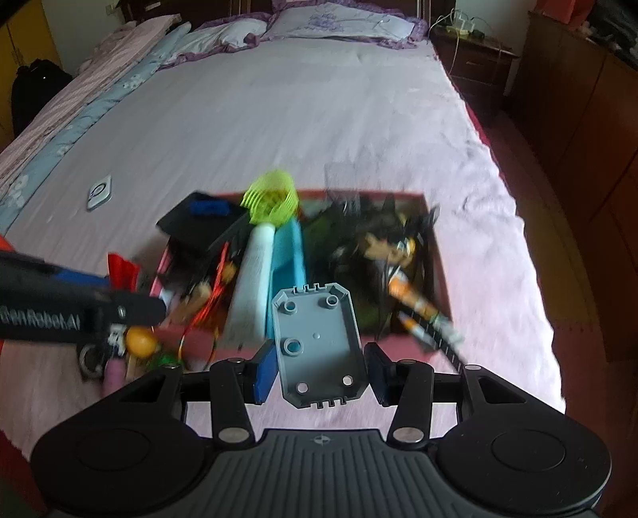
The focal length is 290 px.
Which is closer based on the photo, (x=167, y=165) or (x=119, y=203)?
(x=119, y=203)

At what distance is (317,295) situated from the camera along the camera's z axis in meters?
0.150

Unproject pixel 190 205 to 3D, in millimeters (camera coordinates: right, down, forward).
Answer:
(-139, -77, 289)

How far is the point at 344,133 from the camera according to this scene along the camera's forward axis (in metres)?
0.533

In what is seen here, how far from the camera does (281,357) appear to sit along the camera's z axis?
0.437ft

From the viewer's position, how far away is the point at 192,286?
26.0 cm

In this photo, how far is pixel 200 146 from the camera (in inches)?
21.23

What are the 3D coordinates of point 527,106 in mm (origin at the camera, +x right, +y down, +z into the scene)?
(1166, -973, 1166)

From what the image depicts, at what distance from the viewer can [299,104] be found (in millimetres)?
612

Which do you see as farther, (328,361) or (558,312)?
(558,312)

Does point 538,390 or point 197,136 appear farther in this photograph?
point 197,136

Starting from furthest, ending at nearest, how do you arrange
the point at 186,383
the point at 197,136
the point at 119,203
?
1. the point at 197,136
2. the point at 119,203
3. the point at 186,383

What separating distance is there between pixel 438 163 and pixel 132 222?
549 mm

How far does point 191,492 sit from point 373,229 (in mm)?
228

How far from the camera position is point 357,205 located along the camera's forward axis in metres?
0.302

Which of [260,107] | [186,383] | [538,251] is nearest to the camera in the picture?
[186,383]

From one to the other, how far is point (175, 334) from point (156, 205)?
31.9 cm

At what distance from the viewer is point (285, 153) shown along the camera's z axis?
504mm

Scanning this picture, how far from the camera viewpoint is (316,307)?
0.146 m

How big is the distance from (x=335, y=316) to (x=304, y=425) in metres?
0.180

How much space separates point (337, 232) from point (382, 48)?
1.101 m

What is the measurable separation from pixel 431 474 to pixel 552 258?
4.025 feet

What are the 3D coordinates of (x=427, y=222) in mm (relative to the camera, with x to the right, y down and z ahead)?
(102, -54, 271)
